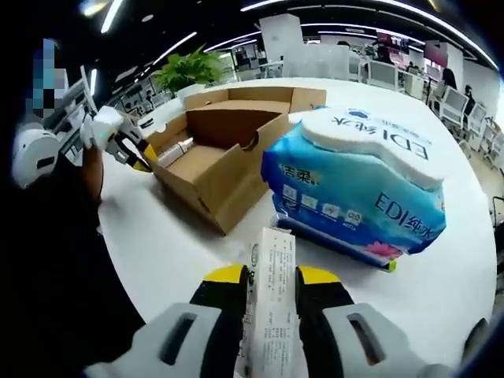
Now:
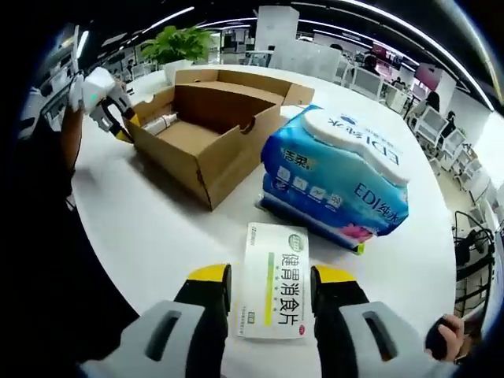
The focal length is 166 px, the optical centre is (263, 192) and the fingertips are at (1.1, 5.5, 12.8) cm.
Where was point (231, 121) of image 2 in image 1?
[243, 138]
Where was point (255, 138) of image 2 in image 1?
[257, 153]
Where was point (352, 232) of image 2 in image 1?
[379, 250]
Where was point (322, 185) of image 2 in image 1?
[334, 201]
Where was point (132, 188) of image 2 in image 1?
[153, 216]
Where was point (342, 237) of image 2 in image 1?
[369, 255]
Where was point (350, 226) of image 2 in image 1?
[375, 244]
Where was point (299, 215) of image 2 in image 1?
[317, 234]
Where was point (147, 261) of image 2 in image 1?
[164, 284]
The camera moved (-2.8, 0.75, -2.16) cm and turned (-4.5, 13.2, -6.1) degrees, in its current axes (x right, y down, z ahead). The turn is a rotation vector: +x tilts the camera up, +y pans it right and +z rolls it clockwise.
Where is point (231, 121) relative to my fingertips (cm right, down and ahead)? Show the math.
Same point in image 1: (243, 138)
Lens distortion: too large to triangulate
Depth by eye ~ 29.2 cm
Right of the camera ~ -6.2 cm
Down from the camera ~ -13.5 cm
From the fingertips = (right, down, depth) - fingertips = (-6.2, -13.5, 29.2) - (1.1, 5.5, 12.8) = (-7.3, -19.0, 16.4) cm
Would the fingertips close on that exact spot? no
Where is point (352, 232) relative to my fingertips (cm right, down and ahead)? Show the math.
Same point in image 1: (379, 250)
Lens distortion: too large to triangulate
Depth by eye ~ 15.8 cm
Right of the camera ~ 9.6 cm
Down from the camera ~ 4.4 cm
From the fingertips = (right, down, depth) - fingertips = (9.6, 4.4, 15.8) - (1.1, 5.5, 12.8) = (8.5, -1.1, 3.0) cm
Would the fingertips close on that exact spot? no
